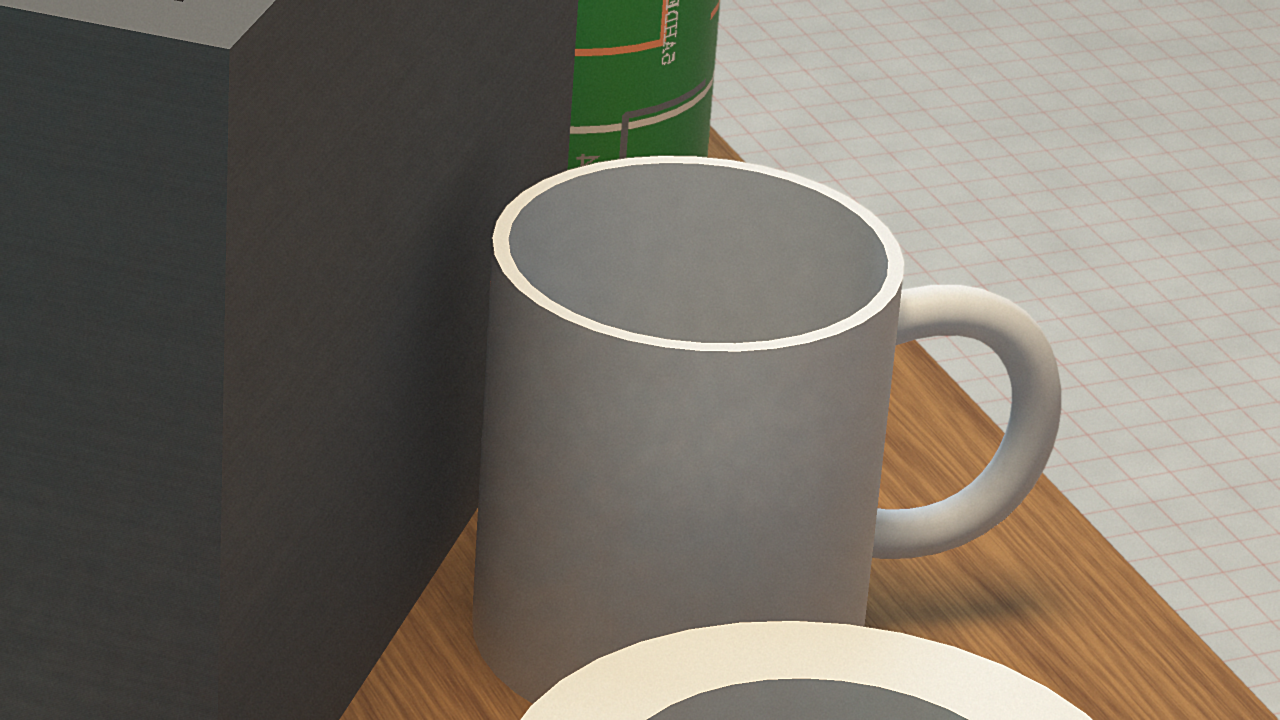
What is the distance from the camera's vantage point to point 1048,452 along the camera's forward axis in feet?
2.653

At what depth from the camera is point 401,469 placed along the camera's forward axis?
791 millimetres

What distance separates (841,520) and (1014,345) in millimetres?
51

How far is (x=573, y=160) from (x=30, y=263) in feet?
0.856

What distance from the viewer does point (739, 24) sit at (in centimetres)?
288.6

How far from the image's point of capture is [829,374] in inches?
29.70

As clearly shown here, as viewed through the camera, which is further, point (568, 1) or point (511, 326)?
point (568, 1)

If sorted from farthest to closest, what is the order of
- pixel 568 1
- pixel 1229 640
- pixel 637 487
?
1. pixel 1229 640
2. pixel 568 1
3. pixel 637 487

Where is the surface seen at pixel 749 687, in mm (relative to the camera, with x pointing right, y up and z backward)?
(19, -58, -719)

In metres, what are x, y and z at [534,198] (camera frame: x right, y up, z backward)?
(-0.020, 0.031, -0.790)

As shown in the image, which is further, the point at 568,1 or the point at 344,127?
the point at 568,1

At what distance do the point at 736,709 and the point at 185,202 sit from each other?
0.139 meters

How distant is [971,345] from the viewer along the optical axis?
98.48 inches

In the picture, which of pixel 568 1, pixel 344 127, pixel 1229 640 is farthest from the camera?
pixel 1229 640

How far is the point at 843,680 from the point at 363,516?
10.6 cm

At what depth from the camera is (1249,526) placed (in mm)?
2337

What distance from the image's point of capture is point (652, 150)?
928 millimetres

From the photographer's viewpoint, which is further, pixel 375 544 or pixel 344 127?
pixel 375 544

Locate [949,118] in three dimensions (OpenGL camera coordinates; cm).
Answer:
(21.0, 16.4, -277.6)

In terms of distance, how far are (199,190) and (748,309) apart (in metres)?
0.187

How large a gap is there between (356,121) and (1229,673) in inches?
8.72

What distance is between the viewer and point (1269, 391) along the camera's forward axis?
8.123 ft

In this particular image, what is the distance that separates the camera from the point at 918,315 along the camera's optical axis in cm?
78.7
